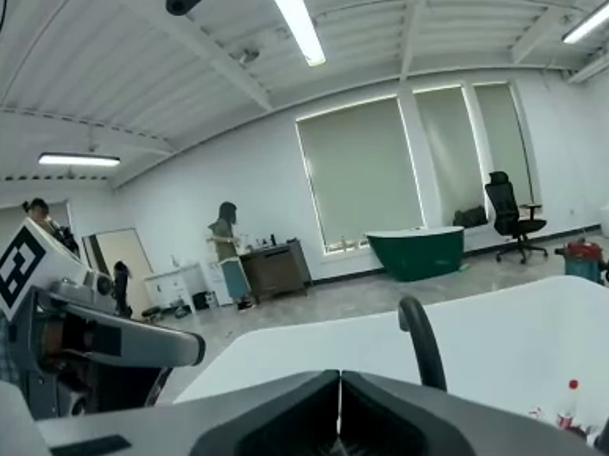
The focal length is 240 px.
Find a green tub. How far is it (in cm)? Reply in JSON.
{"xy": [416, 249], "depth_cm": 274.3}
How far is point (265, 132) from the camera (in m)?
3.316
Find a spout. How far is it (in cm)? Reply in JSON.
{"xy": [422, 338], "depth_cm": 22.4}
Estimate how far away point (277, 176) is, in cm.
344.1
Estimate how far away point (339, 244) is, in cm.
362.1
